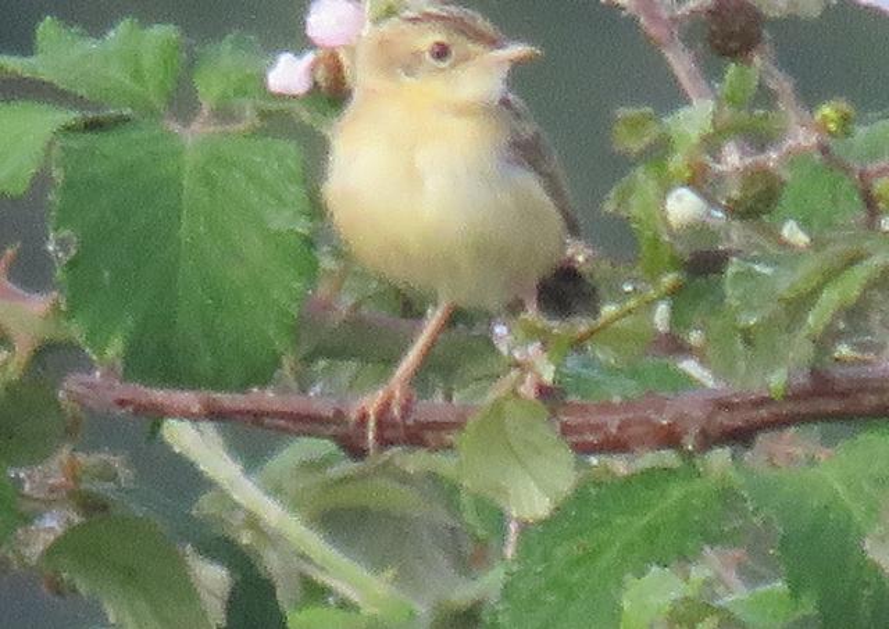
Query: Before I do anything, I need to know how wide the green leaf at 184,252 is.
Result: 4.3 cm
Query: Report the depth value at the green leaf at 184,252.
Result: 53.1 cm
